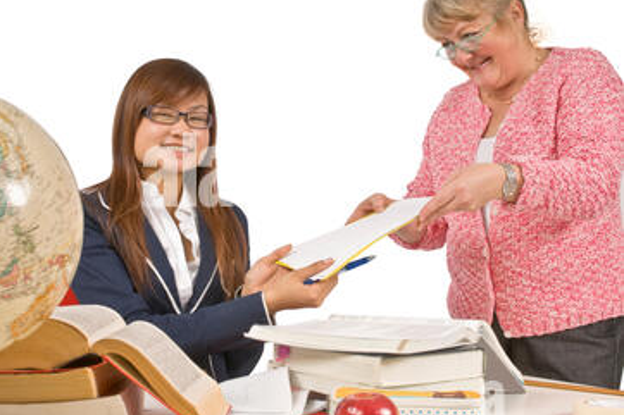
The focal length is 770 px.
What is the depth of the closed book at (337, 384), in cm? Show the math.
Edge pixels: (290, 381), (485, 390)
True size ≈ 37.5 cm
Apparent size = sqrt((485 - 290)^2 + (390 - 381)^2) = 195 px
Depth = focal length * true size / apparent size = 770 * 37.5 / 195 = 148.1 cm
